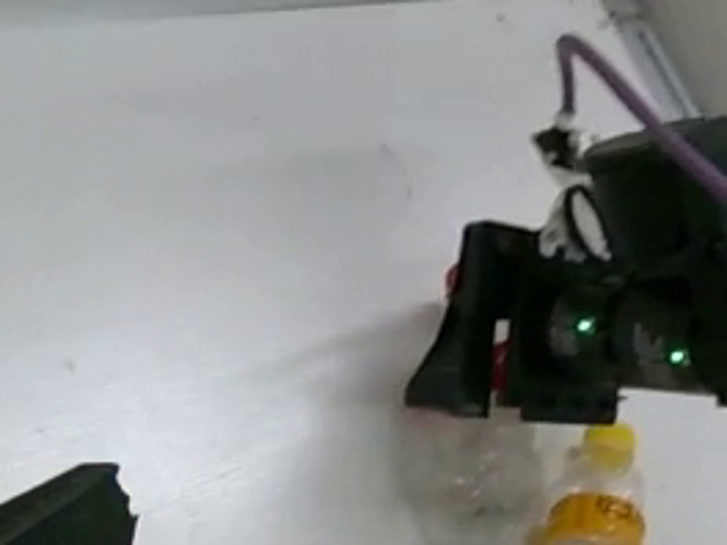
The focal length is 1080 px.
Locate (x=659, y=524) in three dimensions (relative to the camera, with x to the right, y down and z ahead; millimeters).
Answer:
(187, 159, 656)

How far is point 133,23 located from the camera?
68.9cm

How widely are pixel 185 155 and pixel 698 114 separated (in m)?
0.451

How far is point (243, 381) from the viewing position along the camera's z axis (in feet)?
1.966

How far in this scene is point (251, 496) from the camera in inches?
22.37

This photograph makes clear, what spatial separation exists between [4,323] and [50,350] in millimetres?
26

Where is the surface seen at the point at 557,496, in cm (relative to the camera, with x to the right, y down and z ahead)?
(11.6, 13.4, 62.7)

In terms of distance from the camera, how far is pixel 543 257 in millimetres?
537

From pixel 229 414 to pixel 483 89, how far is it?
324 mm

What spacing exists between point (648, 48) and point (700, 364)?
0.514 metres

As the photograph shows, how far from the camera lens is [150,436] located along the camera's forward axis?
565 mm

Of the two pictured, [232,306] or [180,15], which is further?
[180,15]

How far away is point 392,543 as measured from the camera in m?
0.584

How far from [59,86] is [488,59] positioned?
30.7 cm

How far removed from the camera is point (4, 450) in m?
0.535

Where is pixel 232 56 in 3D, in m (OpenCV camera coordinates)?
(-0.080, -0.134, 0.706)

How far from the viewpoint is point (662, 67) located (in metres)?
0.892

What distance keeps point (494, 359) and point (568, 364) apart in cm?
4.8

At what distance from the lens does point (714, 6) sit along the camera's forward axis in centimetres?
89.2
